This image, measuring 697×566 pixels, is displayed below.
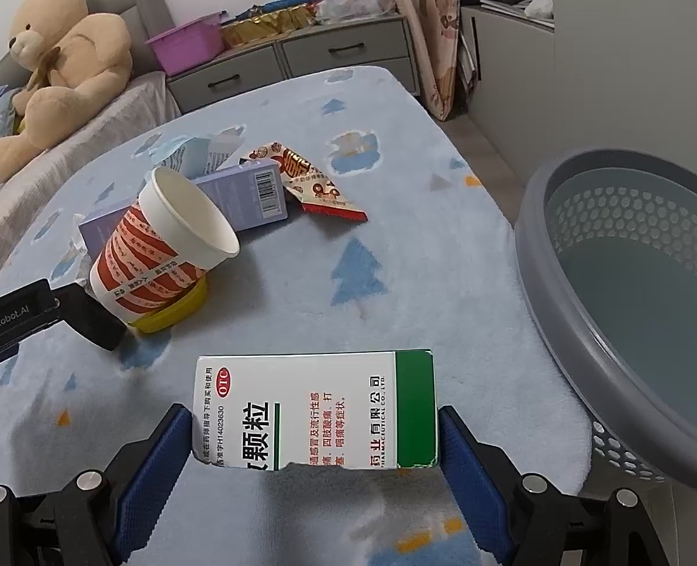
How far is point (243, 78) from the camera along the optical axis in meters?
1.151

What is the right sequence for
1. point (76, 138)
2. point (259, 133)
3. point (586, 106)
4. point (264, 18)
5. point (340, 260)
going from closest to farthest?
point (340, 260), point (259, 133), point (586, 106), point (76, 138), point (264, 18)

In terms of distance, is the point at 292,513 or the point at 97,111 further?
the point at 97,111

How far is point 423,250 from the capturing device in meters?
0.216

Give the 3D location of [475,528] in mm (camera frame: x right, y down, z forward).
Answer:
(35, 62, 72)

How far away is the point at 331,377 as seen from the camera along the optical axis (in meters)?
0.104

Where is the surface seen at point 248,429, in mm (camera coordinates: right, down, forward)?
(-30, 44, 99)

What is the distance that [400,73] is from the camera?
1.183 m

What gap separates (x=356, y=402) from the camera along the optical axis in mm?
100

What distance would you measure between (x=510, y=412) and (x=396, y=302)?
84mm

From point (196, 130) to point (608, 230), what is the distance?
0.558 m

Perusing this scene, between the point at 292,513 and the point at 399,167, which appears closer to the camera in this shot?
the point at 292,513

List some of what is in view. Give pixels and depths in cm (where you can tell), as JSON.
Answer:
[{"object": "grey basket", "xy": [663, 327]}, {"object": "cup", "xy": [164, 254], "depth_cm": 17.1}, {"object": "red snack wrapper", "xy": [313, 184], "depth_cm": 26.0}, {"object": "purple box", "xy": [248, 195], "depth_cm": 24.0}]

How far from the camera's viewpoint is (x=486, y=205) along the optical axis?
0.771 feet

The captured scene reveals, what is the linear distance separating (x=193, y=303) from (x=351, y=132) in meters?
0.242

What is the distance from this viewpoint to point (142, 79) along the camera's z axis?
1.068m

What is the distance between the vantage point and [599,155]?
0.725 feet

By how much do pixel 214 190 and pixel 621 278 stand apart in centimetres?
37.6
